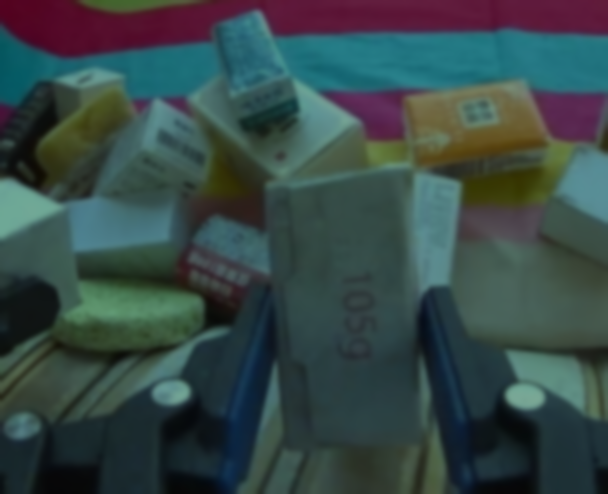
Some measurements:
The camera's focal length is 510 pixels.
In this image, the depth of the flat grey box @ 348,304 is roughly 11 cm.
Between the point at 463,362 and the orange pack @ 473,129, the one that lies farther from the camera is the orange pack @ 473,129.
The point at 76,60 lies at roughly 43 cm from the camera.
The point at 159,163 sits 25 cm from the camera.
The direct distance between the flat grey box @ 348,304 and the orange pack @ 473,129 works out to 17 cm.
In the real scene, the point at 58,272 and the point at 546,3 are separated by 38 cm, point to point.
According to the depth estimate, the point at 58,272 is 16 cm from the camera.
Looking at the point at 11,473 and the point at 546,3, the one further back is the point at 546,3.
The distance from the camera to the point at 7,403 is 18 cm.
